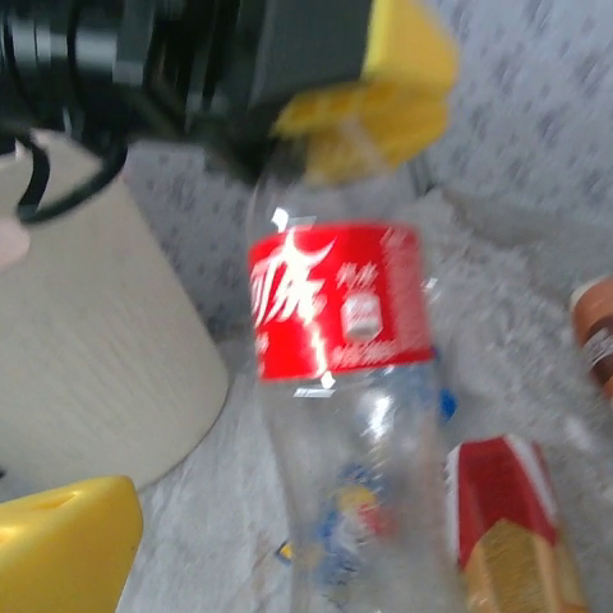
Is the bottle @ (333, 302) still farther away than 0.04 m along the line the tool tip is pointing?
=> yep
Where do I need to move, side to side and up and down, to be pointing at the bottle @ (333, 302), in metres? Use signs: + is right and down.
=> -0.015, -0.008
